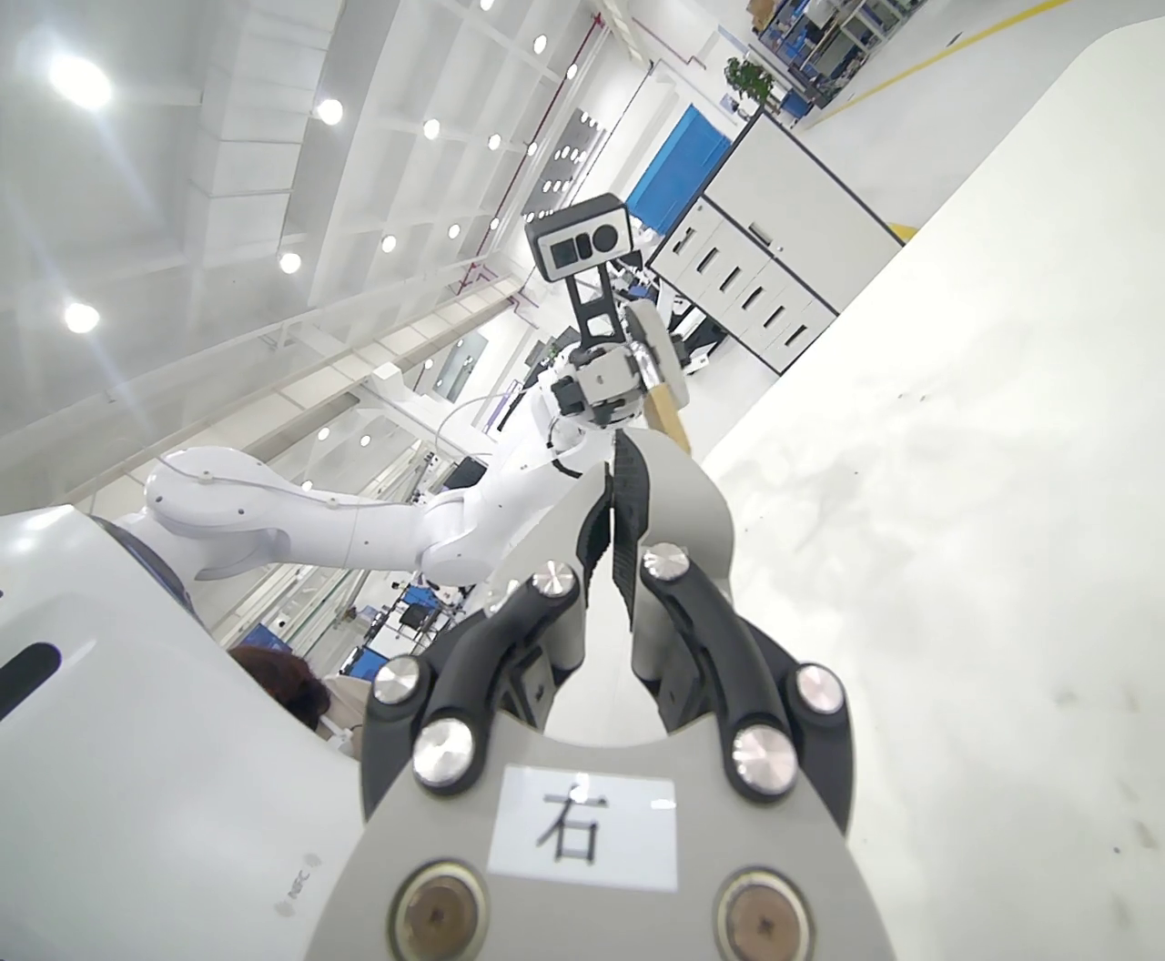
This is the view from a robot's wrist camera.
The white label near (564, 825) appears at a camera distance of 5 cm.
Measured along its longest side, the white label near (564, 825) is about 2 cm.
